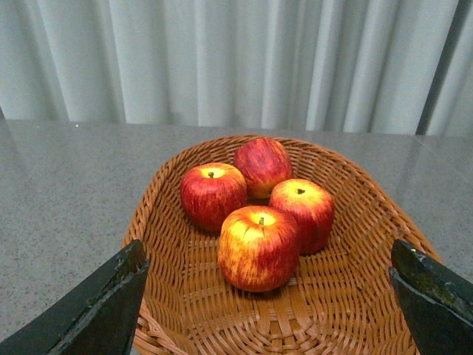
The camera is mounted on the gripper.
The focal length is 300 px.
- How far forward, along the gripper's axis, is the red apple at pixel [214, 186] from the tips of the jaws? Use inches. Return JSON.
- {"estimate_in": 7}
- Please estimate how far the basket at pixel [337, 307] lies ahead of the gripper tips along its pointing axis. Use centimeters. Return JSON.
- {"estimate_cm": 8}
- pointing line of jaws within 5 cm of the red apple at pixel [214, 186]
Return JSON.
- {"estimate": false}
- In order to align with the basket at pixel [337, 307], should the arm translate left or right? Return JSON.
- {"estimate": "right"}
